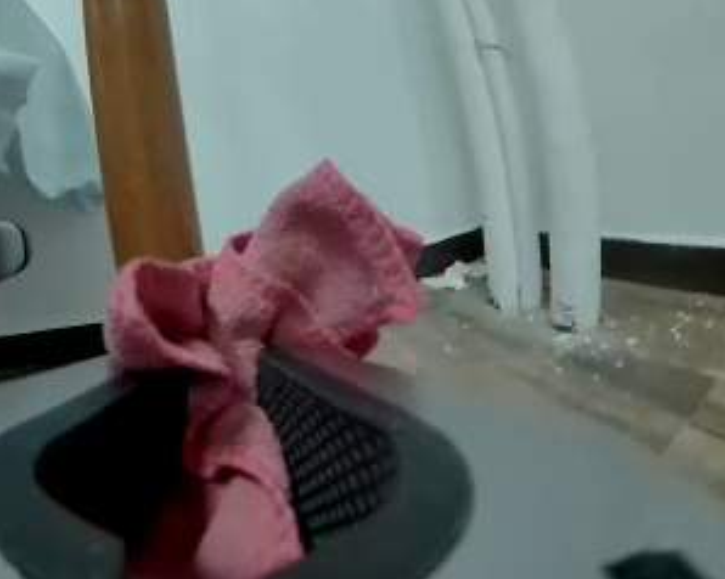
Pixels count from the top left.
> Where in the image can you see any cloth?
[271, 280]
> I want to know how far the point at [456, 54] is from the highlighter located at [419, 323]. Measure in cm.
I can't answer that: there isn't a highlighter in the photo.
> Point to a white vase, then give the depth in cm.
I don't see any white vase in this image.
